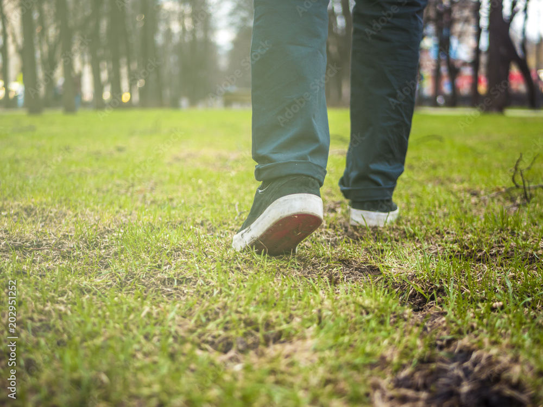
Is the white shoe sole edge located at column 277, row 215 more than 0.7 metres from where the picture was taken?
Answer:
yes
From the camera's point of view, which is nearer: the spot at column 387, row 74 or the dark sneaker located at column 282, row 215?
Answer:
The dark sneaker located at column 282, row 215, I think.
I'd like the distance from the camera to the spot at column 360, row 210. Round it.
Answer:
I'd estimate 1.32 metres.
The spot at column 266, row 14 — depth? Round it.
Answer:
1.03 metres or so.
